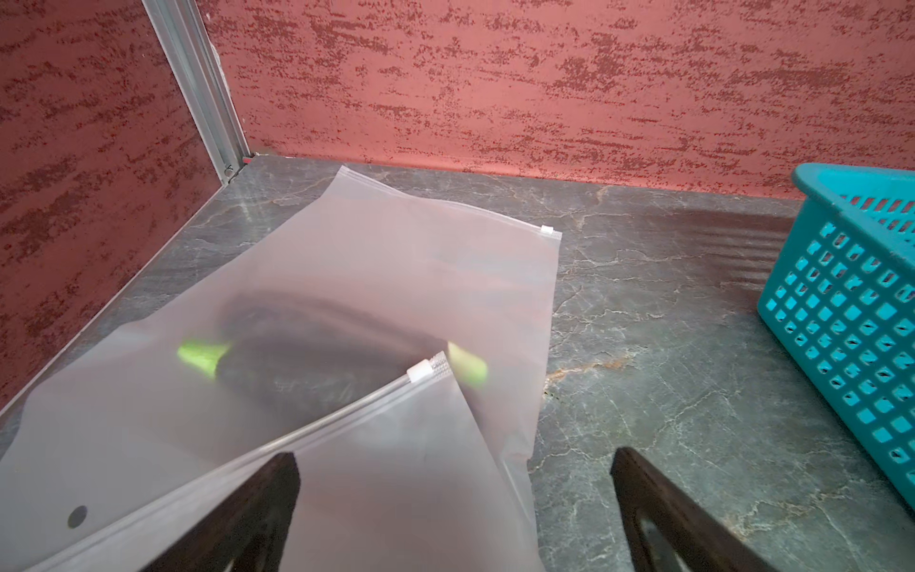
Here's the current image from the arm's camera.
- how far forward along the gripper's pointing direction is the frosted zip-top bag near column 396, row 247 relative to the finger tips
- 8.3 inches along the approach axis.
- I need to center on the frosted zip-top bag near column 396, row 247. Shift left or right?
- Easy: left.
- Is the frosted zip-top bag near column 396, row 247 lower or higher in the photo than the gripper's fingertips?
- In the photo, the frosted zip-top bag near column 396, row 247 appears higher than the gripper's fingertips.
